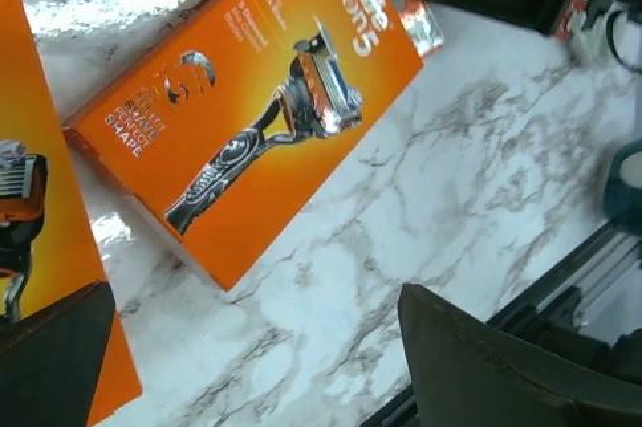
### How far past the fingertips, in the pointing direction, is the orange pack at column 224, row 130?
About 4.0 in, forward only.

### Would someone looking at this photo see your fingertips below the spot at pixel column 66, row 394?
No.

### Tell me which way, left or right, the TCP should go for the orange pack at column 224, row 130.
The orange pack at column 224, row 130? left.

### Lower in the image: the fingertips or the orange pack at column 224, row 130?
In the image, the fingertips appear lower than the orange pack at column 224, row 130.

